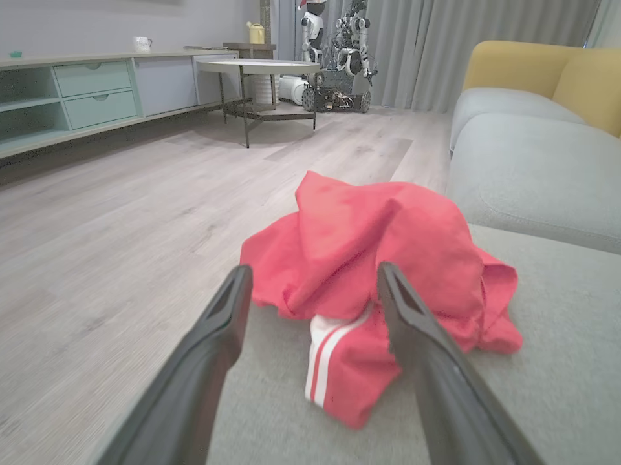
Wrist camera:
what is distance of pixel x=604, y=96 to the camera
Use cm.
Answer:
It's about 141 cm away.
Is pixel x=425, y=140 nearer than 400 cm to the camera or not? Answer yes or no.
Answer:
yes
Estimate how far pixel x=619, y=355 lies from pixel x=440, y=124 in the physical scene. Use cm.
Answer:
295 cm or so.
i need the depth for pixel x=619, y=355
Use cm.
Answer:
Its depth is about 24 cm.
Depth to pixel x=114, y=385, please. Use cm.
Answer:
Somewhere near 60 cm.
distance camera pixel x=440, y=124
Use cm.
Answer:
Somewhere near 283 cm.
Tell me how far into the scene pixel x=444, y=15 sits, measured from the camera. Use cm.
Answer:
That's 303 cm.
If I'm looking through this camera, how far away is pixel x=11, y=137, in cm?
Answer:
Around 144 cm.
